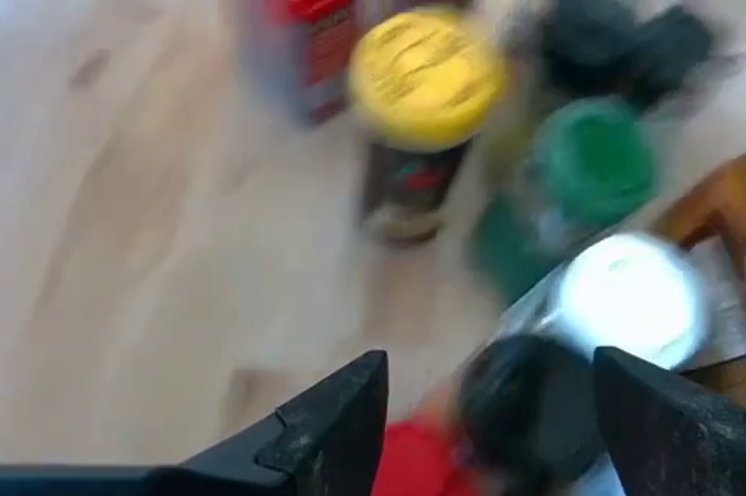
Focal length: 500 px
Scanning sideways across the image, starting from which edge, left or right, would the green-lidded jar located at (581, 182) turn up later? Left
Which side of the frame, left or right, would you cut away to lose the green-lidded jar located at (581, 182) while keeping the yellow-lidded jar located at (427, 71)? Right
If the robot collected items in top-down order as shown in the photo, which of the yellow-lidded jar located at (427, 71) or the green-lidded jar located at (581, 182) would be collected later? The green-lidded jar
